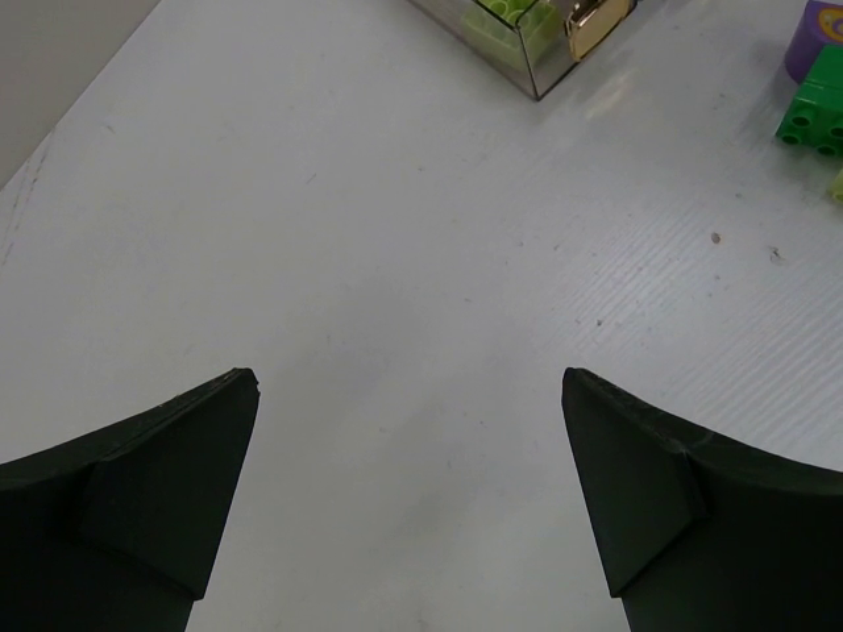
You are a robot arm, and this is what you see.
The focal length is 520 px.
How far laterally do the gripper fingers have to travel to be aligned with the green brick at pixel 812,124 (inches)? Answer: right by 7.2
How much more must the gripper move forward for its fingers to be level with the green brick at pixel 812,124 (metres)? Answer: 0.135
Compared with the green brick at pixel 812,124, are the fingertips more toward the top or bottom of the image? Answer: bottom
